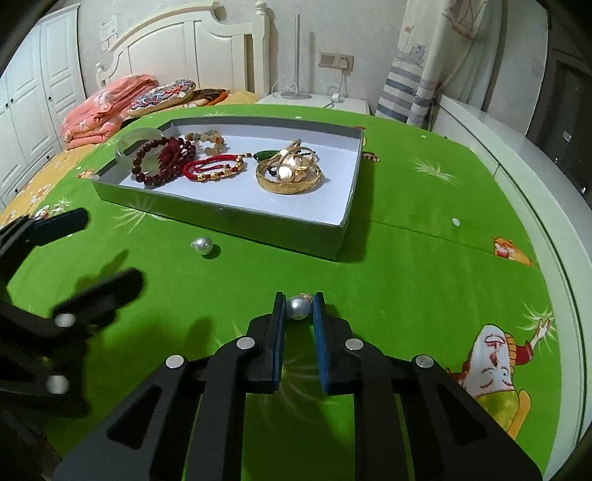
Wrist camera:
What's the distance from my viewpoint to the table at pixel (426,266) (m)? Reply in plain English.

The depth is 0.150 metres.

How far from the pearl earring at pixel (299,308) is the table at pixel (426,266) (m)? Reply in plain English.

Estimated: 0.101 metres.

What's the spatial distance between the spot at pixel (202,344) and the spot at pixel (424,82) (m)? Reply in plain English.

About 0.750 metres.

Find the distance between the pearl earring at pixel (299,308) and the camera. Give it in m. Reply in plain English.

Maybe 0.119 metres.

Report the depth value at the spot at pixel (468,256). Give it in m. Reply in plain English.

Somewhere near 0.156 metres.

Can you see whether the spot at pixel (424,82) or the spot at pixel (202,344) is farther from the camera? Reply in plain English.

The spot at pixel (424,82).

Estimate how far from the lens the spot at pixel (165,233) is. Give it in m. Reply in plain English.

Roughly 0.169 metres.

